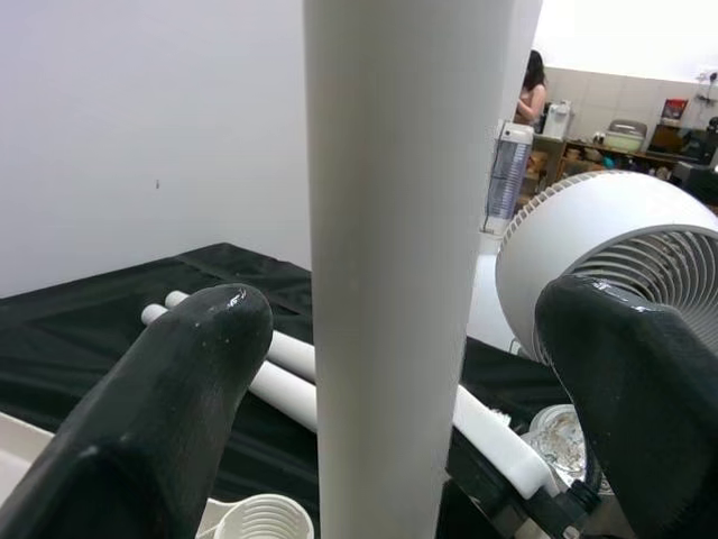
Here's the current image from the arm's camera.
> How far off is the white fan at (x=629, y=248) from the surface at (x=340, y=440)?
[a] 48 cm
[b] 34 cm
[a] 48 cm
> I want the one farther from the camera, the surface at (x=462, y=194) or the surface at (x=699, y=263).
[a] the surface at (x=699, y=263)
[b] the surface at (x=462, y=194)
[a] the surface at (x=699, y=263)
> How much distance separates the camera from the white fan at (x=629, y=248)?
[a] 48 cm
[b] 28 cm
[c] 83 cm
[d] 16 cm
[a] 48 cm
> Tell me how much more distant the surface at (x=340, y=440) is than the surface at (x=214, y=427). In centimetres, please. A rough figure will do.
3 cm.
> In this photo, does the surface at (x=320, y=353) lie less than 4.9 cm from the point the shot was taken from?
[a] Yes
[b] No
[b] No
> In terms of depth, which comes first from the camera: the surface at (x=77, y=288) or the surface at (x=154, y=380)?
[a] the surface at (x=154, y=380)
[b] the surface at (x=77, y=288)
[a] the surface at (x=154, y=380)
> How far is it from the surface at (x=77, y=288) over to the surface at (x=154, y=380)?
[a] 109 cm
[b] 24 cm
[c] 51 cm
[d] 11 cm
[c] 51 cm
